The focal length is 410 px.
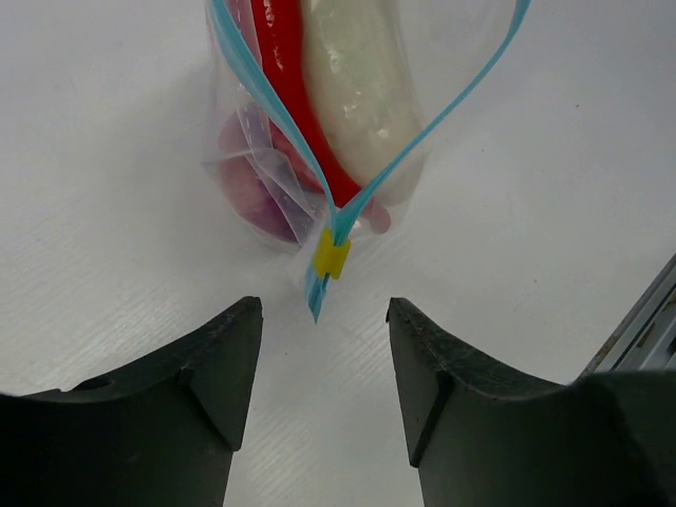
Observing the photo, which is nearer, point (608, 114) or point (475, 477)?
point (475, 477)

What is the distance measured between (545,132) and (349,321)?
0.765 ft

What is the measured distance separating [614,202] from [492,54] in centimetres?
16.4

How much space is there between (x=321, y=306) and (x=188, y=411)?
0.188m

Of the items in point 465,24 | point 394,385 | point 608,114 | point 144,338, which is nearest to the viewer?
point 144,338

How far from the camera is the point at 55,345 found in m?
0.224

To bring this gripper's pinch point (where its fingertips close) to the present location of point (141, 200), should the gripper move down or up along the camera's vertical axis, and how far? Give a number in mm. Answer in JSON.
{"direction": "up", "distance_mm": 52}

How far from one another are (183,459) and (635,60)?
492 mm

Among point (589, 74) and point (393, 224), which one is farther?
point (589, 74)

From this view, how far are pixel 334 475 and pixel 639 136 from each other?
0.389 m

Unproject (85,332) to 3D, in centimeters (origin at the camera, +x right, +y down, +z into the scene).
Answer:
(-14.3, 4.1, 22.9)

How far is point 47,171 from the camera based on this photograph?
23.7 centimetres

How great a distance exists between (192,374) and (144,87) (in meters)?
0.241

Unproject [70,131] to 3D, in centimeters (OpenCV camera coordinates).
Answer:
(-16.2, -7.6, 24.4)

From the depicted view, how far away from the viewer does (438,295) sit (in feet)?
0.962

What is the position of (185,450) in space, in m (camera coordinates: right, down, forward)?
(-0.030, 0.037, 0.080)

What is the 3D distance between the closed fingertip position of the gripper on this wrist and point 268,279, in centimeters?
12.0

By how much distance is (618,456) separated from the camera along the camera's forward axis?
0.035 m

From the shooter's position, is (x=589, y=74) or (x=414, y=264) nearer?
(x=414, y=264)

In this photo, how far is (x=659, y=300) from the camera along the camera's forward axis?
1.150 ft

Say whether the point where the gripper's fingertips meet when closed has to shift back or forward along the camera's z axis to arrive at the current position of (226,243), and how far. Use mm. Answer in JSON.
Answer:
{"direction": "forward", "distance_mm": 109}

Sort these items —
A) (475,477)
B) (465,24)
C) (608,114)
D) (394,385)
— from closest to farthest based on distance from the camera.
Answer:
1. (475,477)
2. (394,385)
3. (465,24)
4. (608,114)

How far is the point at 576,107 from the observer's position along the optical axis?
358 mm

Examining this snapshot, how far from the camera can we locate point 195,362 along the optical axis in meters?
0.087

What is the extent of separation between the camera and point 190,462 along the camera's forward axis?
0.082 meters

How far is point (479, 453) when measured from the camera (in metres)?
0.062

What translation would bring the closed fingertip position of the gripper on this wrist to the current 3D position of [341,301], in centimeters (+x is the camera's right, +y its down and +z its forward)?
(0.6, 1.1, 12.4)
